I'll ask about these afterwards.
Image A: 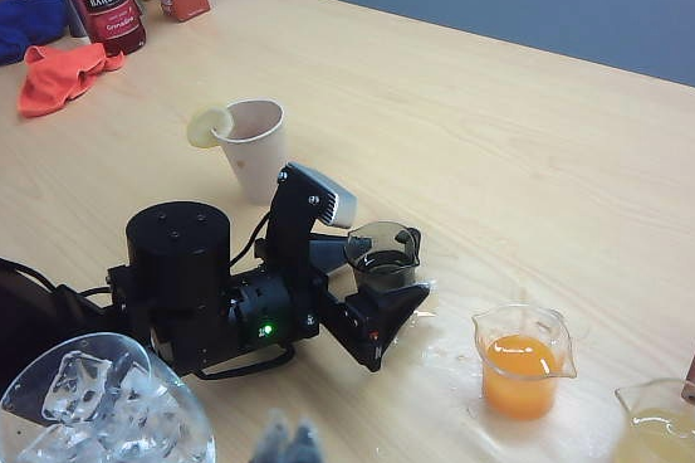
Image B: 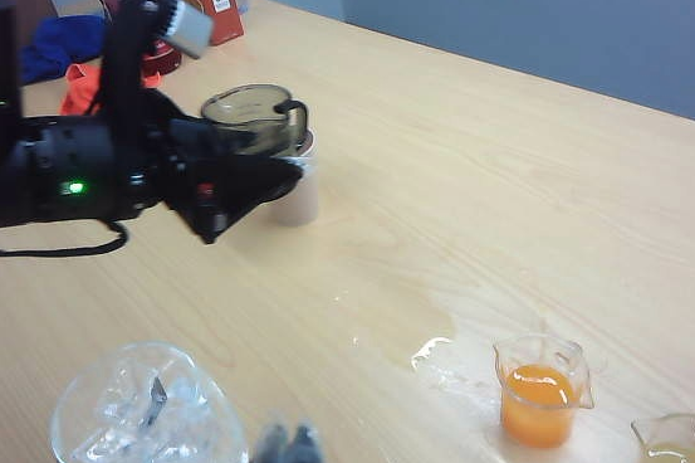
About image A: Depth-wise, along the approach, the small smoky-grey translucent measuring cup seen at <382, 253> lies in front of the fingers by 32 centimeters.
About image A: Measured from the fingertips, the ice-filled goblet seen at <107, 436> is 19 centimeters away.
